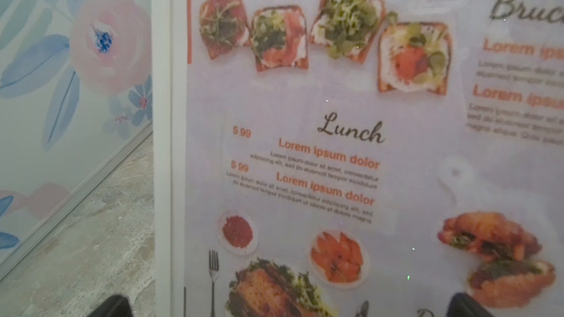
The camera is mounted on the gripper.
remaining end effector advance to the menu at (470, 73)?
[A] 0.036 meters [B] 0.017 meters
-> A
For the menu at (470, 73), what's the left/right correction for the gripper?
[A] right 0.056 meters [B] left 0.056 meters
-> A
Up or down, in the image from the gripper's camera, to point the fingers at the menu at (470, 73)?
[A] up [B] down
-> A
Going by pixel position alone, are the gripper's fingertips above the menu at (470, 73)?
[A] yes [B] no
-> B
